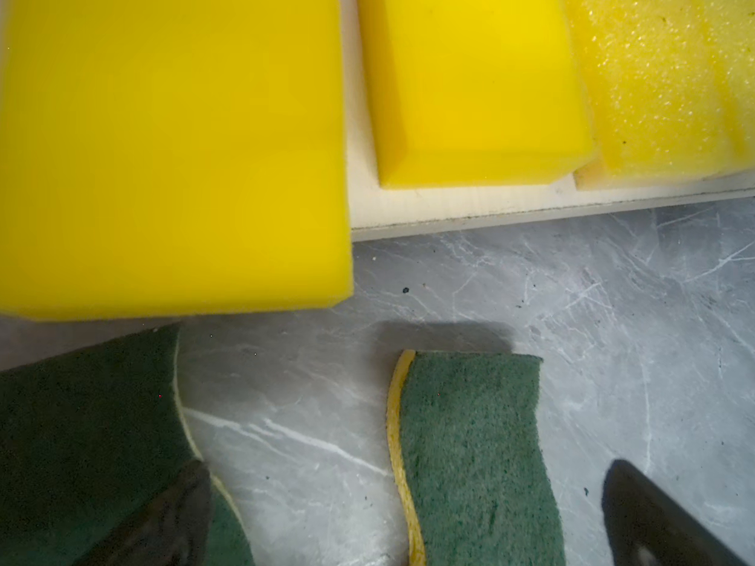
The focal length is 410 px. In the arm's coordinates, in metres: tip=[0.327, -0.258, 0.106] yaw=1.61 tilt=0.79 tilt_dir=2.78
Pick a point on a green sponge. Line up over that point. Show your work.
Green sponge: at (486, 541)
Where the gripper would land: (327, 430)
Error right in the picture ≈ 0.062 m
Error up in the picture ≈ -0.040 m
Picture right, in the arm's axes = (cos(yaw), sin(yaw)) = (cos(1.61), sin(1.61)) = (-0.039, 0.999)
Picture up, in the arm's axes = (-sin(yaw), cos(yaw)) = (-0.999, -0.039)
Move = error right × picture right + error up × picture up = 0.062 × (-0.039, 0.999) + (-0.040) × (-0.999, -0.039) = (0.038, 0.063) m
New position = tip + move = (0.327, -0.258) + (0.038, 0.063) = (0.365, -0.195) m
Distance to move = √(0.038² + 0.063²) = 0.074 m
Lined up before the move (within 0.02 m)? 0.074 ≥ 0.02, so no
